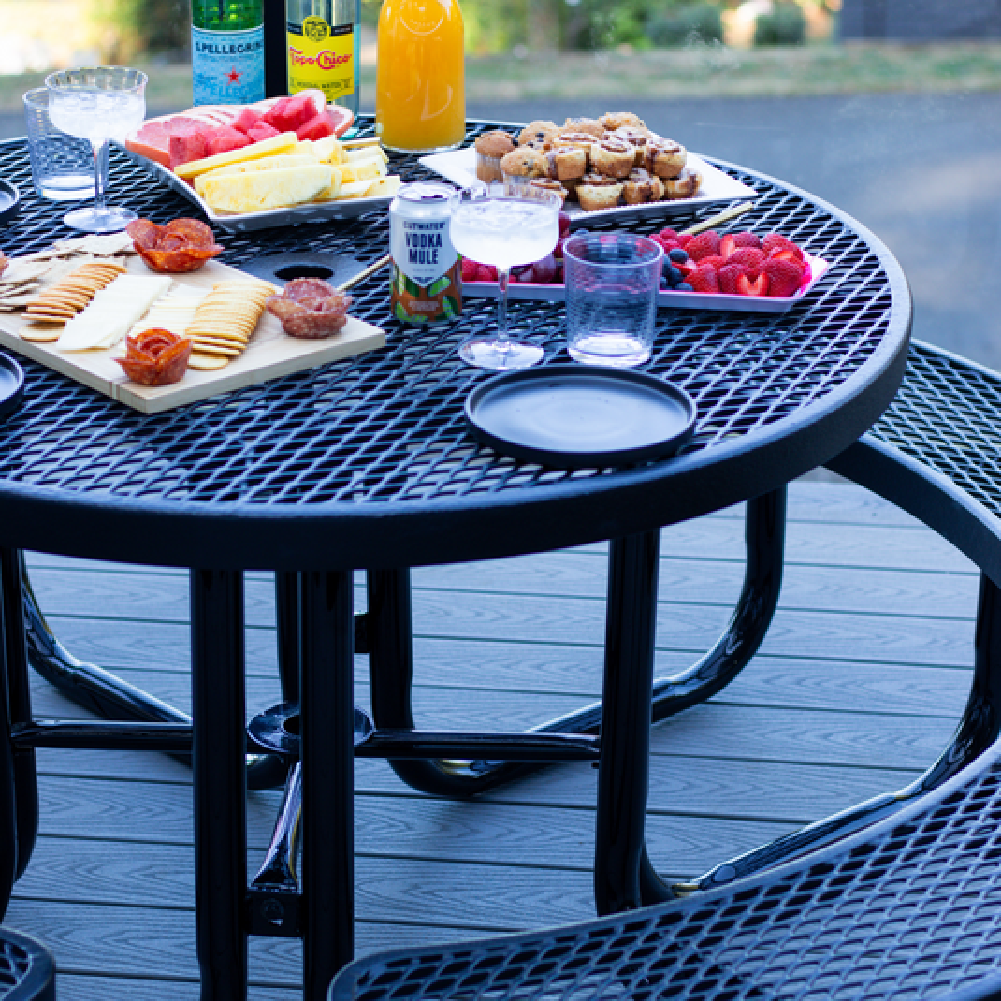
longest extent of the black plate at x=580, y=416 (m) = 0.2
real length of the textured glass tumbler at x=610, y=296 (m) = 0.1
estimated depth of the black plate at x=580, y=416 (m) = 1.8
